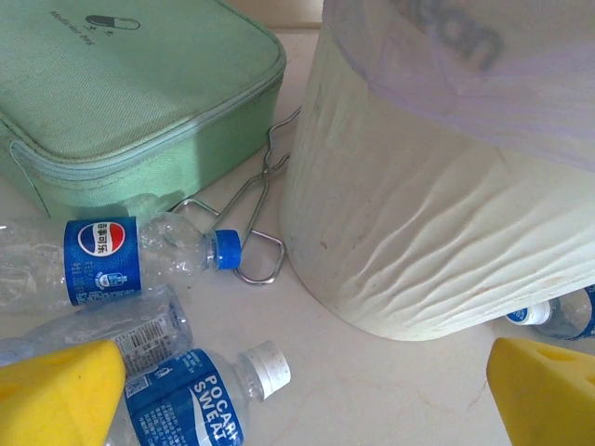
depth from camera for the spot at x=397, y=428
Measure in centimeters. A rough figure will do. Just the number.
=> 26
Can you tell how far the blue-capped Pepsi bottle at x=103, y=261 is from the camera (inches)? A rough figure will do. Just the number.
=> 9
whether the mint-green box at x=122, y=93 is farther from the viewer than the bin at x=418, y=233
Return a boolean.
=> true
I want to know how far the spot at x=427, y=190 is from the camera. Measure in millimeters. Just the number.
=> 158
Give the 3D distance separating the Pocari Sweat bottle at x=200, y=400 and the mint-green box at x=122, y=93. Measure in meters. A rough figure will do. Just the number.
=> 0.20
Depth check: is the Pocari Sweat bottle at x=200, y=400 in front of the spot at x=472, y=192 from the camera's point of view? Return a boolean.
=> false
